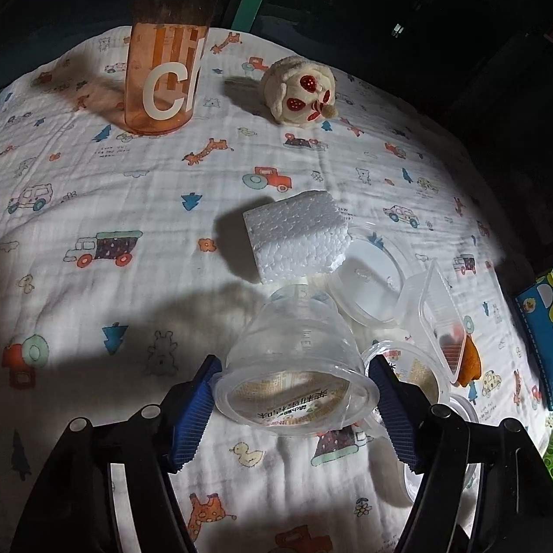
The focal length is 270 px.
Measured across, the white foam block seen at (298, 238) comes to 62 mm.
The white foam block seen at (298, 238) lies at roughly 161 mm from the camera.
